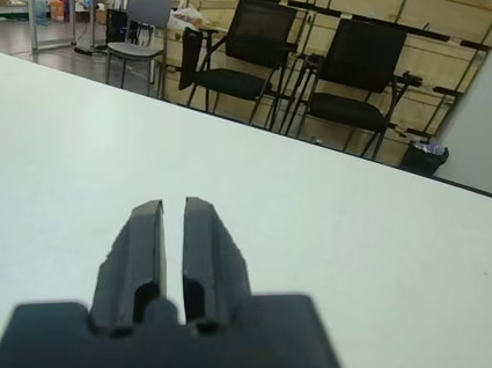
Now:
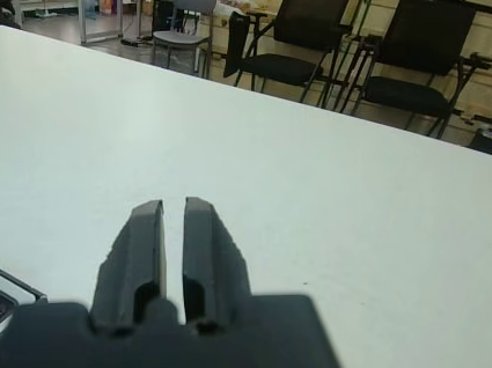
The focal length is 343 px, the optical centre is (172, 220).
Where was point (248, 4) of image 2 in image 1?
[200, 19]
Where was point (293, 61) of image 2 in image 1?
[244, 76]
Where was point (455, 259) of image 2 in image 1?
[394, 283]
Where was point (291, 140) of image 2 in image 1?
[245, 166]
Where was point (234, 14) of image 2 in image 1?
[187, 29]
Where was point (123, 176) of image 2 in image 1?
[83, 208]
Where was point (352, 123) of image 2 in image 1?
[299, 146]
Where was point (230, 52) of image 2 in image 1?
[185, 66]
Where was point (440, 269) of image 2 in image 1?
[381, 293]
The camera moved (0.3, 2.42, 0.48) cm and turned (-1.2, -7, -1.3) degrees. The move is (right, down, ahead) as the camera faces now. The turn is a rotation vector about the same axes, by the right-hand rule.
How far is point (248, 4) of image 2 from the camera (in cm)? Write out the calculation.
Match in image 1: (200, 19)
Lens distortion: small
Corrected for the turn = (200, 19) rotated by (1.2, 7, 1.3) degrees = (248, 7)
Shift in y = 7 - 4 = 3 px, too small to triangulate
Depth by eye ≈ 260.9 cm
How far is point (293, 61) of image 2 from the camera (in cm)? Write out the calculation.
Match in image 1: (244, 76)
Lens distortion: small
Corrected for the turn = (244, 76) rotated by (1.2, 7, 1.3) degrees = (294, 64)
Shift in y = 64 - 61 = 3 px, too small to triangulate
Depth by eye ≈ 233.6 cm
